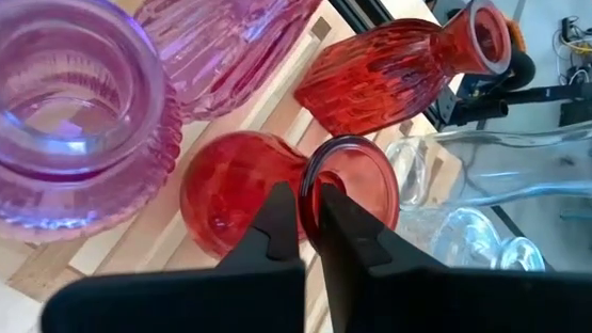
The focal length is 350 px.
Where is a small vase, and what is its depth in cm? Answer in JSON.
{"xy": [246, 161], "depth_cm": 14.9}
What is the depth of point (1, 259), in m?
0.14
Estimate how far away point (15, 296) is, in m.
0.14
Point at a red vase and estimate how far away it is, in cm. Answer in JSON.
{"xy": [377, 78], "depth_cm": 18.9}
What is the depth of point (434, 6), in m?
1.35
